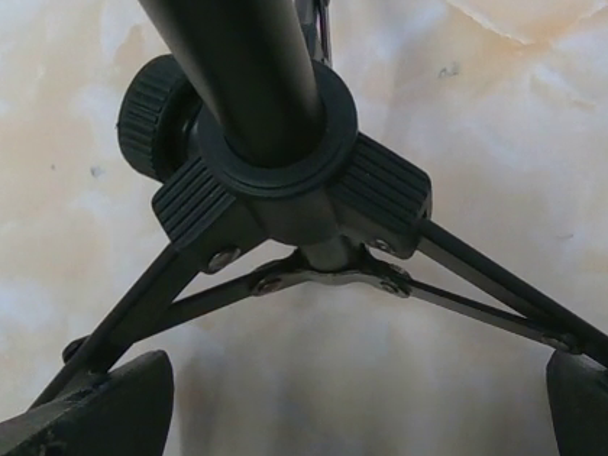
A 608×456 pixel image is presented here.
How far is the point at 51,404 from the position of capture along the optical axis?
4.37 inches

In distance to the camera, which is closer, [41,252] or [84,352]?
[84,352]

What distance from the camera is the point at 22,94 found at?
0.194 metres

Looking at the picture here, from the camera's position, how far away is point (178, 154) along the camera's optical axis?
4.35 inches

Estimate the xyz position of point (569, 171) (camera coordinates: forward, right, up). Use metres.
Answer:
(0.160, 0.070, 0.015)

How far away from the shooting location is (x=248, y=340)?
159 mm

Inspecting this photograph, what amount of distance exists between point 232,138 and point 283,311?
0.263ft

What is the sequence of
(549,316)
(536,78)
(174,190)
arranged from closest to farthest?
(174,190) < (549,316) < (536,78)

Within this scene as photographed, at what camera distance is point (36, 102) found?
19.3 cm

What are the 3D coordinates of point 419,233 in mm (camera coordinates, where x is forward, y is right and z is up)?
(98, 18, -1)

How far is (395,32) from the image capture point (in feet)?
0.597

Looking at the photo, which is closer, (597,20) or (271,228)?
(271,228)

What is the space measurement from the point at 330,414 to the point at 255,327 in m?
0.029

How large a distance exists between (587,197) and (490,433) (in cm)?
6.6

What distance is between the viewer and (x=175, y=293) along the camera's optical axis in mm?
111

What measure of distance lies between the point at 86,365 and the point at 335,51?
0.358 ft

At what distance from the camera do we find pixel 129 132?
0.354 feet

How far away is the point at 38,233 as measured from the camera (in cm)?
17.9

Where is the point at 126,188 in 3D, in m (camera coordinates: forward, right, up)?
(0.179, -0.048, 0.010)

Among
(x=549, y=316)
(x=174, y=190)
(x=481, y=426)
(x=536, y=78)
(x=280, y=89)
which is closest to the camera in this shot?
(x=280, y=89)

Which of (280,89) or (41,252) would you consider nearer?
(280,89)

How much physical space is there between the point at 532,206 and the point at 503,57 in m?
0.045

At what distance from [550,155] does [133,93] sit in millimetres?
108
